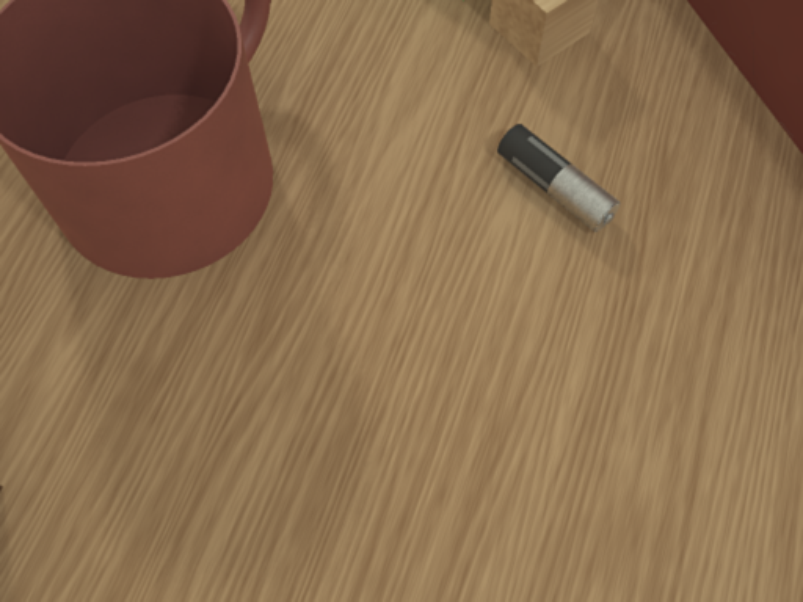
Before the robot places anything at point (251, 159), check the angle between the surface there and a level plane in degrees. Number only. 90
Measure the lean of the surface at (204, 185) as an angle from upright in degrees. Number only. 0
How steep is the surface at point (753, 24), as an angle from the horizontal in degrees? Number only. 90
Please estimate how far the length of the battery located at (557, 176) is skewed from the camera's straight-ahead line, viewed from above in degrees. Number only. 42
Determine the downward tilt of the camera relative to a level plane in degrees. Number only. 64
